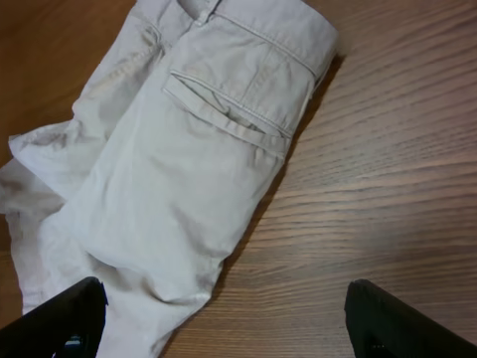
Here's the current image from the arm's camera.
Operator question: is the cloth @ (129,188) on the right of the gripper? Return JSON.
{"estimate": false}
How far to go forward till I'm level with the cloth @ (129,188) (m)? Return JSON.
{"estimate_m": 0.204}
